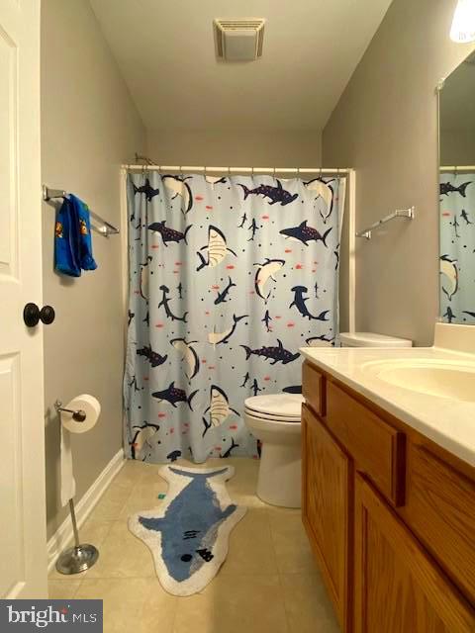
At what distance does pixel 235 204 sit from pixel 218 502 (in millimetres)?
1750

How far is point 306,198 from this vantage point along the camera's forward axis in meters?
2.13

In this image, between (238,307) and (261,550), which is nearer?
(261,550)

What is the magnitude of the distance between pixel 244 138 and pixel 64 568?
300 centimetres

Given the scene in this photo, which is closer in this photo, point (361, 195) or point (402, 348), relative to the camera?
point (402, 348)

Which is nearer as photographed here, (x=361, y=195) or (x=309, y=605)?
(x=309, y=605)

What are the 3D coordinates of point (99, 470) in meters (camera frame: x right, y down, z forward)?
(-0.74, 0.82, 1.72)

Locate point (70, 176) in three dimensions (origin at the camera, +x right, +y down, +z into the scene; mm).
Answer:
(-730, -613, 1408)

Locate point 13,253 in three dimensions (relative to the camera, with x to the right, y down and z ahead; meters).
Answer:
(-0.59, -0.16, 0.84)

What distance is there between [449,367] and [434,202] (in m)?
0.69

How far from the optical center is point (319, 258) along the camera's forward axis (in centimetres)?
216

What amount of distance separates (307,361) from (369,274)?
0.94 metres

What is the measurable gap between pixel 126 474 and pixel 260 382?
987 millimetres

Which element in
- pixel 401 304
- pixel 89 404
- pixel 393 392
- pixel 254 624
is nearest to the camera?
pixel 393 392

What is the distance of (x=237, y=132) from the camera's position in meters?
2.74

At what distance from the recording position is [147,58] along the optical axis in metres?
1.97

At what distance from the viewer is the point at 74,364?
57.4 inches

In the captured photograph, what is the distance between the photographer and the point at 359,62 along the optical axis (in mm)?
1975

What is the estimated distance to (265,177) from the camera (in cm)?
211

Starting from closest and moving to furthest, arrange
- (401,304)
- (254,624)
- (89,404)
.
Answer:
(254,624), (89,404), (401,304)

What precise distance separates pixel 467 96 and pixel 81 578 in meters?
2.16

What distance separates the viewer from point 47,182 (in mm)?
1229

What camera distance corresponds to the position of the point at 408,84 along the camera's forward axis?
1432mm
